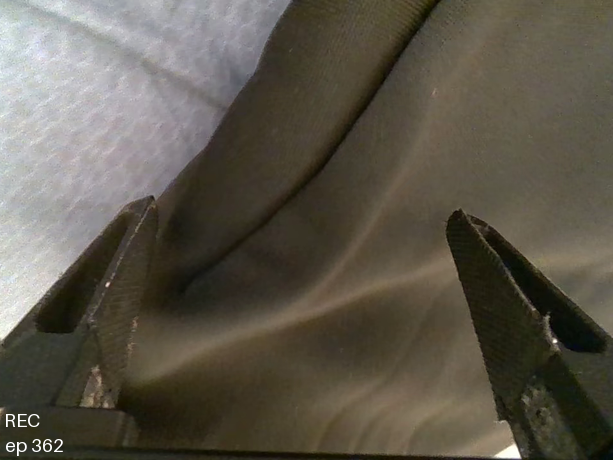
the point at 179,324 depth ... 13.9 centimetres
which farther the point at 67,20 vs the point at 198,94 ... the point at 198,94
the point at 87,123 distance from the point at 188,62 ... 4.0 centimetres
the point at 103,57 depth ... 12.2 centimetres
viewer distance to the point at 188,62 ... 13.3 centimetres
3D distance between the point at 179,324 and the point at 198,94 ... 8.0 centimetres
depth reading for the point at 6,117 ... 12.2 centimetres
